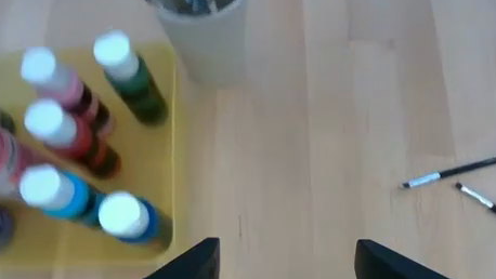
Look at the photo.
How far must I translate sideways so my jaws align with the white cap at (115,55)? From here, 112 mm left.
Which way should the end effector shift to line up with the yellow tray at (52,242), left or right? From what I can see, left.
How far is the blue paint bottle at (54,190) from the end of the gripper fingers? Close to 186 mm.
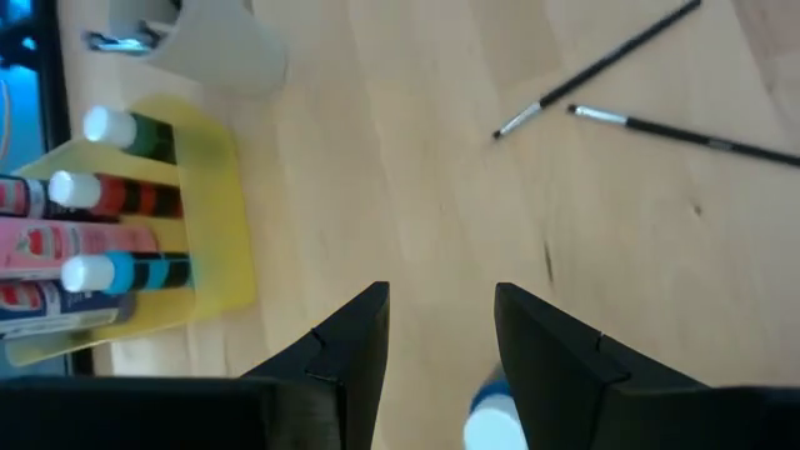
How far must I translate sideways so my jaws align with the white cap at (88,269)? From here, 239 mm left.
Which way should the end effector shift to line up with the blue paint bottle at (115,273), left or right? From what I can see, left.
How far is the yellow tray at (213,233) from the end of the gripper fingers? Close to 262 mm.
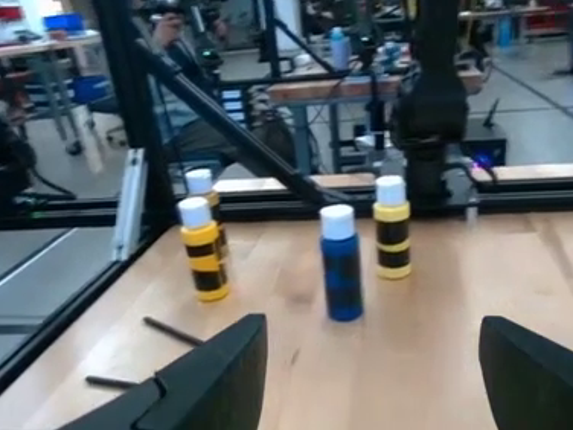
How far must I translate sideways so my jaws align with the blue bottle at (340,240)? From here, 5 mm left.
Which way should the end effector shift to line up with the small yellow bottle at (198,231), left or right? From what I can see, left.
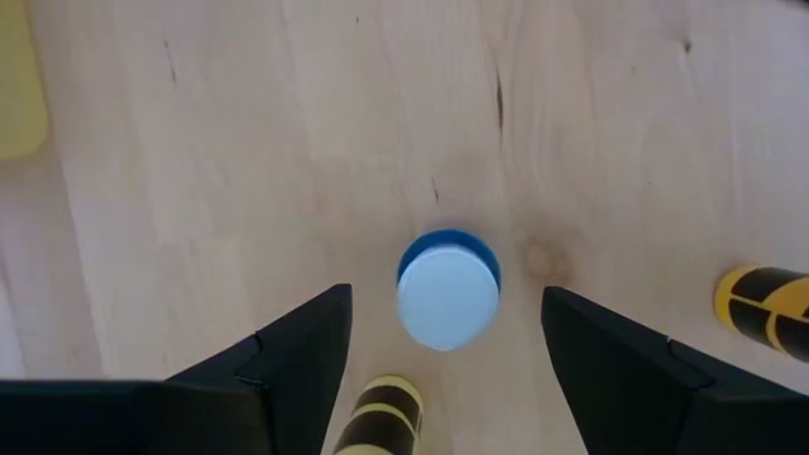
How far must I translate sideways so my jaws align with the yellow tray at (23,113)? From here, 219 mm left.
